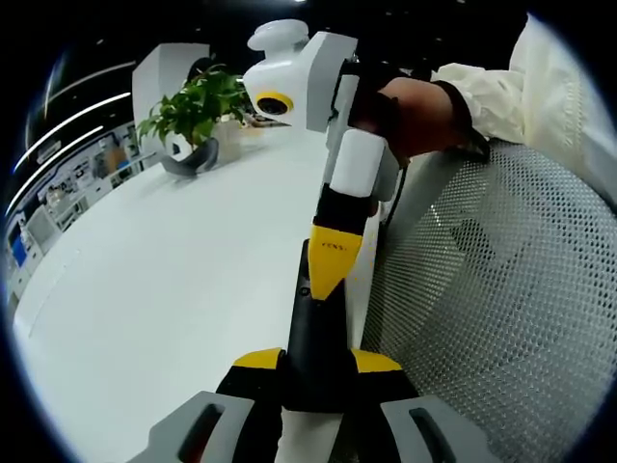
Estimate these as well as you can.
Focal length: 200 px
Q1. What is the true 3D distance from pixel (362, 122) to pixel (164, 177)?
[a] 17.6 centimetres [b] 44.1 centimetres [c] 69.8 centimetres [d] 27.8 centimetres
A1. [c] 69.8 centimetres

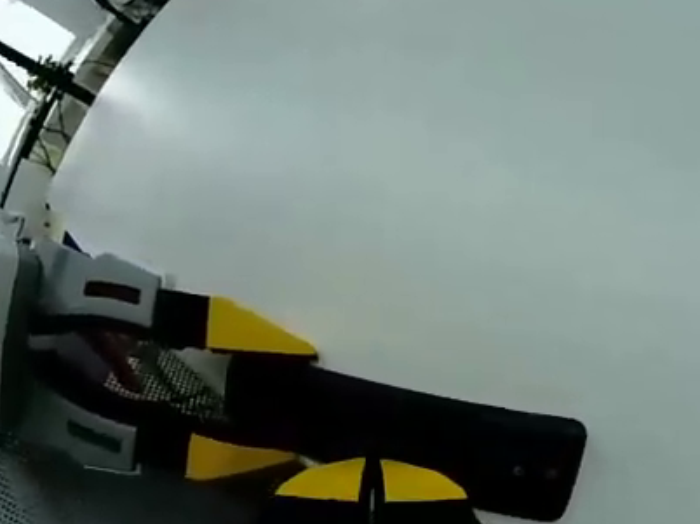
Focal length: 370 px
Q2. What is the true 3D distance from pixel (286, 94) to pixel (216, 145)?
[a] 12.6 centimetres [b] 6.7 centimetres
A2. [b] 6.7 centimetres

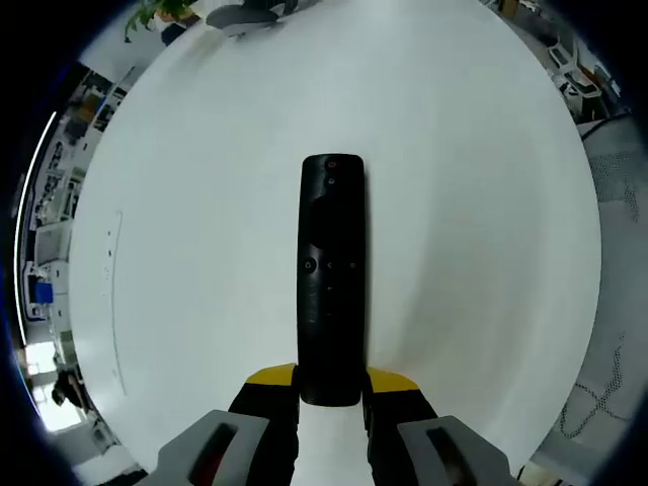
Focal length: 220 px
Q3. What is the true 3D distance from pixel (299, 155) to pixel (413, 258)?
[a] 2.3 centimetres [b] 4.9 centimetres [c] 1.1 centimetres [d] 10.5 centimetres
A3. [d] 10.5 centimetres

